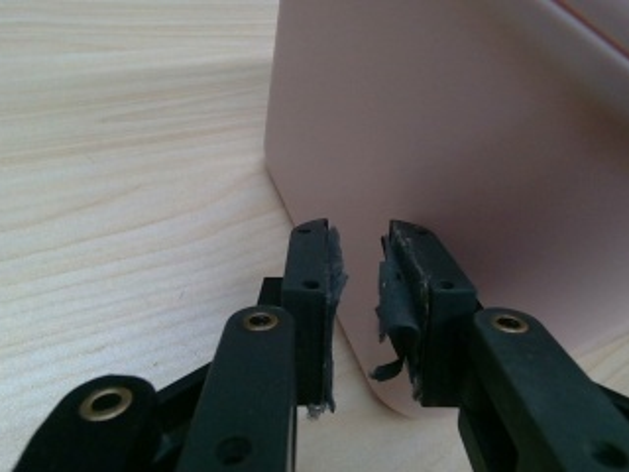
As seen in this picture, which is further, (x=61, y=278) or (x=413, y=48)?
(x=61, y=278)

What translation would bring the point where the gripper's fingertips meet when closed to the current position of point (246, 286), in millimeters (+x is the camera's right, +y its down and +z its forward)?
(-38, 12, 56)

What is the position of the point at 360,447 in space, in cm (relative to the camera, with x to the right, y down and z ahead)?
(1.5, 7.0, 14.1)

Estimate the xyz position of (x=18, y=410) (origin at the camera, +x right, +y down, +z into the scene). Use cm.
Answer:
(-8.9, 5.2, 12.9)

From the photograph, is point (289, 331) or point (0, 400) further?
point (0, 400)

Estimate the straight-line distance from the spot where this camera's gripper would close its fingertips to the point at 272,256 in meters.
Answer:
0.073

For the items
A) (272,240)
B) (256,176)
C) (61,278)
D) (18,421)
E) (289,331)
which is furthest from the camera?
(256,176)

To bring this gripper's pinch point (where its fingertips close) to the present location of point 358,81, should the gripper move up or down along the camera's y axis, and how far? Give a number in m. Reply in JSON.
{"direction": "up", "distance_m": 0.046}

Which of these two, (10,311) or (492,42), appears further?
(10,311)

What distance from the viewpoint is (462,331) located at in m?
0.077

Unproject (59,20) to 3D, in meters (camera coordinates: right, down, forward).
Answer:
(-0.151, -0.128, 0.253)

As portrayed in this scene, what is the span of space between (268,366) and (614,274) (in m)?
0.081

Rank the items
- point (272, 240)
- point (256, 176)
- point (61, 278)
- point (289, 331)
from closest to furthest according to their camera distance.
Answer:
1. point (289, 331)
2. point (61, 278)
3. point (272, 240)
4. point (256, 176)

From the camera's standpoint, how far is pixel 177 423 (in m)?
0.067

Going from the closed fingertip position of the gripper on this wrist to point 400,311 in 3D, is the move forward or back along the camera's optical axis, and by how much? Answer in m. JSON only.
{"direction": "back", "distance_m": 0.030}

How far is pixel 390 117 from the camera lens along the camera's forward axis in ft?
0.318

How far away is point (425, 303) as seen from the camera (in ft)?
0.258

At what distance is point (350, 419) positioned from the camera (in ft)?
0.477

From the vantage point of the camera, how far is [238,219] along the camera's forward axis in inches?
7.43

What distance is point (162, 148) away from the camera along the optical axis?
206 millimetres

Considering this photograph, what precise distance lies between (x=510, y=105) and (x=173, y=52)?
0.236 metres

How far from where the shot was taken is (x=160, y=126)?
8.46 inches

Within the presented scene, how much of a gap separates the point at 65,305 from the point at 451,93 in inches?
5.63

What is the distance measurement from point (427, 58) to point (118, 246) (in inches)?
5.38

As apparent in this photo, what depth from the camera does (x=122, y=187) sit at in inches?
7.36
